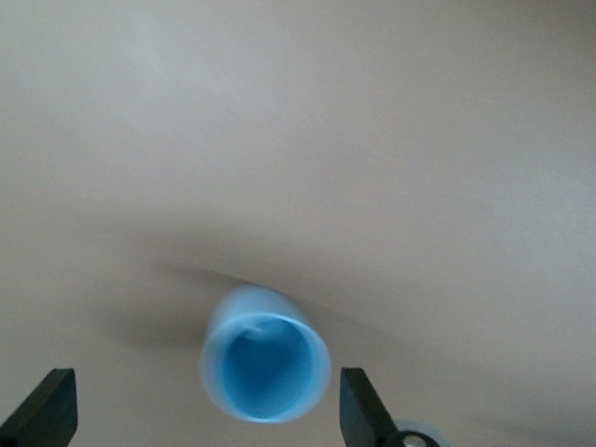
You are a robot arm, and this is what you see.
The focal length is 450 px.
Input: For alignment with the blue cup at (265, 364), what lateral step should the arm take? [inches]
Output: My estimate is 1.4 inches right.
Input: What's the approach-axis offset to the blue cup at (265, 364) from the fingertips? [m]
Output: Something like 0.221 metres.
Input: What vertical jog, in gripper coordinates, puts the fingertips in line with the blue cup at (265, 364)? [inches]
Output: It's 3.7 inches down in the gripper's frame.
